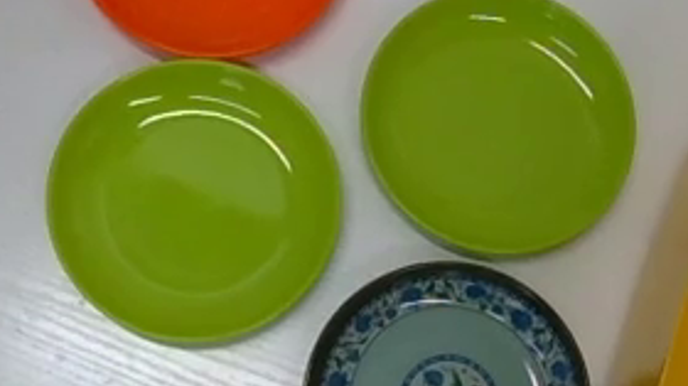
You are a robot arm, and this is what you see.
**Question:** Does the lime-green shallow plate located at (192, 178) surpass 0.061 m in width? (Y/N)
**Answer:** Y.

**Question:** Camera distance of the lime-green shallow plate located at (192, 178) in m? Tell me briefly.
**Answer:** 0.513 m or so.

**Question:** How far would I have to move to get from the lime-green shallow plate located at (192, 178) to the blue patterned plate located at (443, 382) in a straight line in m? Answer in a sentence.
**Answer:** The distance is about 0.171 m.

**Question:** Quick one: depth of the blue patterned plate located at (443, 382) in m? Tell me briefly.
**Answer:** 0.512 m.

